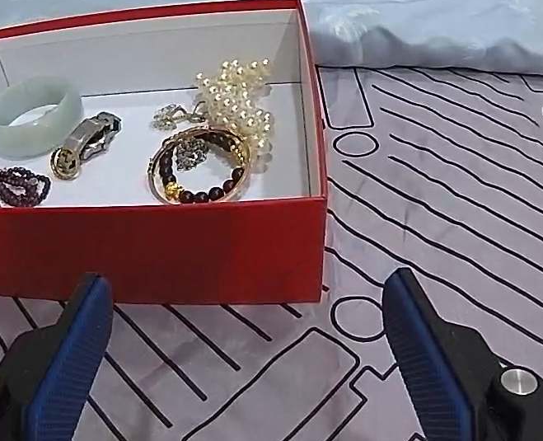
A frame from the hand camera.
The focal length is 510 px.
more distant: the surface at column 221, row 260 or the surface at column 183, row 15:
The surface at column 183, row 15
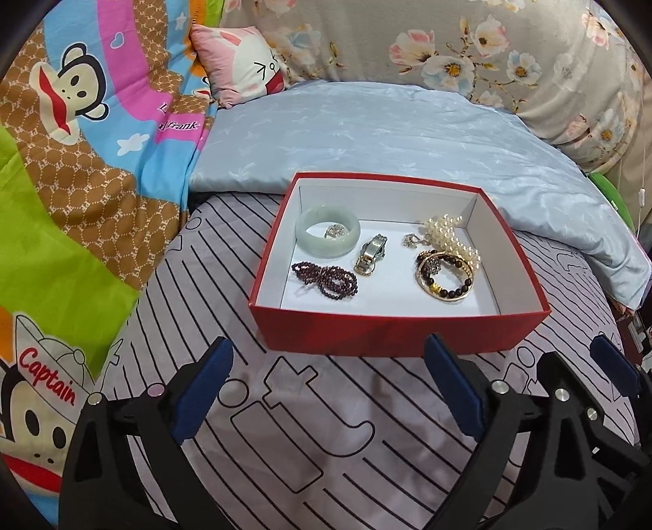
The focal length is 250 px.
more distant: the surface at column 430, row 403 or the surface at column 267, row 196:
The surface at column 267, row 196
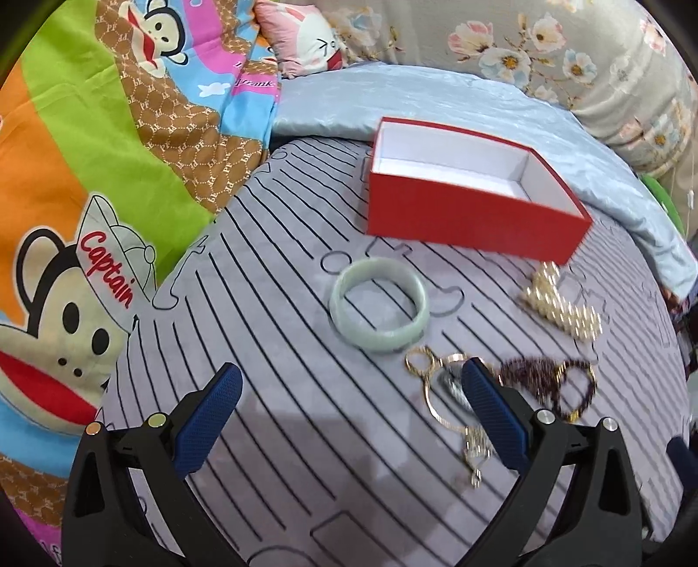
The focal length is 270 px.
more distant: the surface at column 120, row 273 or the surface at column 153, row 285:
The surface at column 153, row 285
